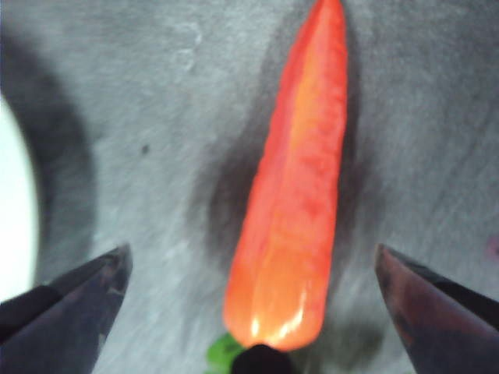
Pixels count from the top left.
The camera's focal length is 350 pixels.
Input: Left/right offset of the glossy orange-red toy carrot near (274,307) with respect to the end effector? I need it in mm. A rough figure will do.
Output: 7 mm to the right
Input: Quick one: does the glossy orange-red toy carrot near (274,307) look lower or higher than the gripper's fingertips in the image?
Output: Lower
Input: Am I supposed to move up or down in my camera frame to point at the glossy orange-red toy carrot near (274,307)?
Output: Down
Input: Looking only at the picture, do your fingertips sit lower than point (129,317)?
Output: No
